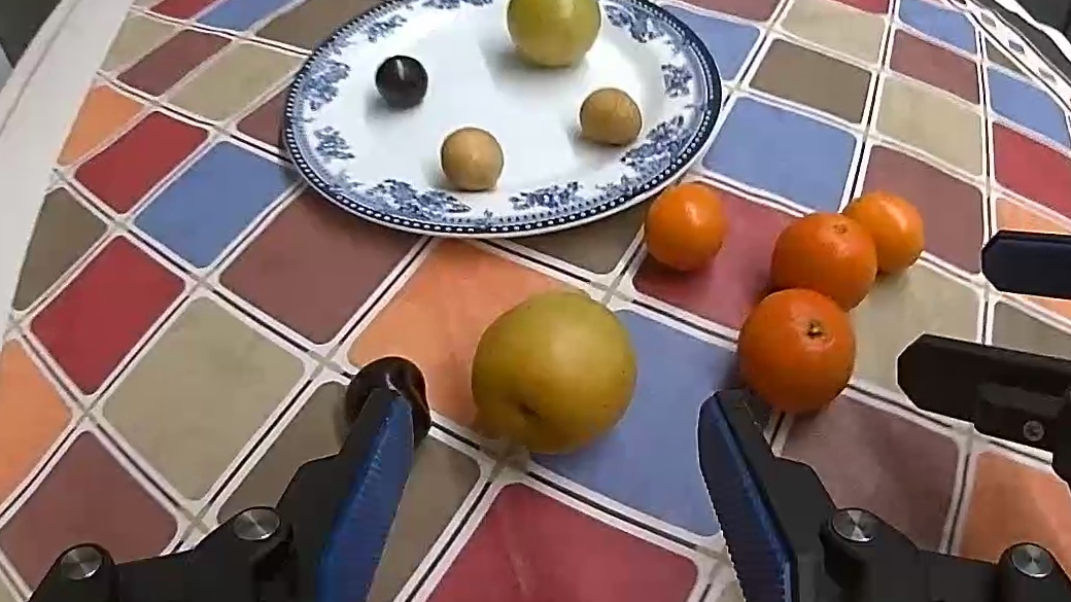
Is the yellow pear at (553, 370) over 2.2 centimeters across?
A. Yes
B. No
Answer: A
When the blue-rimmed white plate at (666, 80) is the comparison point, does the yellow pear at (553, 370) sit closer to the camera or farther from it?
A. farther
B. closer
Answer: B
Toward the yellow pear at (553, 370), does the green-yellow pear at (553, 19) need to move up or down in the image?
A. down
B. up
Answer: A
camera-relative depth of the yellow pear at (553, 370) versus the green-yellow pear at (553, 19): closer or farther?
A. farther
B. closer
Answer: B
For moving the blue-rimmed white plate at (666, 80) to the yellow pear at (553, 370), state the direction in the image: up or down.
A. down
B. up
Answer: A
